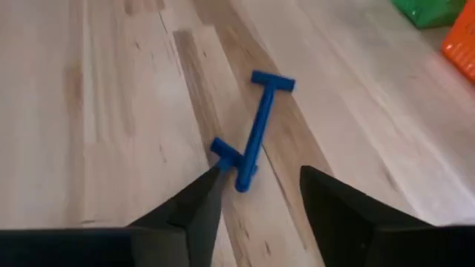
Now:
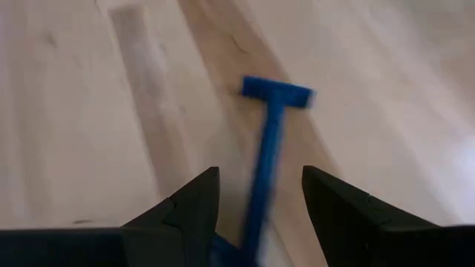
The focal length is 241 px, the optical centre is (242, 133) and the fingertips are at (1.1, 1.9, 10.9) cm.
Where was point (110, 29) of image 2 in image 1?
[172, 41]
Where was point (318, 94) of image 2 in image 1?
[297, 82]
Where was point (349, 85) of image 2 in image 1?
[318, 79]
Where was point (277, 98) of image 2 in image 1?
[271, 83]
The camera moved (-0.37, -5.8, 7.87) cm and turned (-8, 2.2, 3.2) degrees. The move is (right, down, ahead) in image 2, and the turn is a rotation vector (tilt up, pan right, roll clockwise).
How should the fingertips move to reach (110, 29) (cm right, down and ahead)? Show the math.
Same point in image 1: (172, 41)
Lens distortion: small
Without the rotation = (172, 41) rotated by (8, -2.2, -3.2) degrees = (150, 3)
Disparity in x = 150 - 110 = 40 px
Pixels from centre = 150 - 242 = -92 px
Depth = (focal length * move right - pixels from centre * move ahead) / disparity = (241 * (-0.37) - (-92) * 7.87) / 40 = (-89.17 - (-724.04)) / 40 = 634.87 / 40 = 15.9 cm
Right of the camera: about -8.9 cm
Down from the camera: about -7.0 cm
Offset = (right, down, depth) - fingertips = (-8.9, -7.0, 15.9) - (1.1, 1.9, 10.9) = (-10.0, -8.9, 5.0) cm
Is that point where the fingertips would close? no
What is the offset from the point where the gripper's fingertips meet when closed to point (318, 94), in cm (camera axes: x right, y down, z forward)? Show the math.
Same point in image 1: (297, 82)
Lens distortion: small
Without the rotation = (297, 82) rotated by (8, -2.2, -3.2) degrees = (285, 43)
Disparity in y = 43 - 94 = -51 px
Pixels from centre = 43 - 133 = -90 px
Depth = (focal length * move down - pixels from centre * move ahead) / disparity = (241 * (-5.8) - (-90) * 7.87) / (-51) = (-1397.8 - (-708.3)) / (-51) = -689.5 / (-51) = 13.5 cm
Right of the camera = (x - centre x) * depth / focal length = (318 - 242) * 13.5 / 241 = 4.3 cm
Down from the camera = (y - centre y) * depth / focal length = (94 - 133) * 13.5 / 241 = -2.2 cm
Offset = (right, down, depth) - fingertips = (4.3, -2.2, 13.5) - (1.1, 1.9, 10.9) = (3.2, -4.1, 2.6) cm
Is that point where the fingertips would close? no
